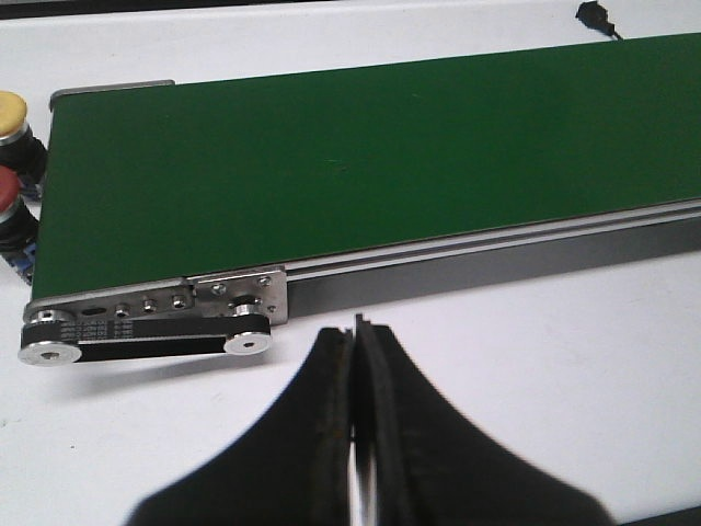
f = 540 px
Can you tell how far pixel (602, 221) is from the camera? 0.326m
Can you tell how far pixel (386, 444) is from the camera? 0.075m
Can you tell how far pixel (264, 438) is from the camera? 0.073m
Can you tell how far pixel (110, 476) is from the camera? 0.295m
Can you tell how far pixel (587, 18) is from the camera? 0.534m
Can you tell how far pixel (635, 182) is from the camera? 0.337m
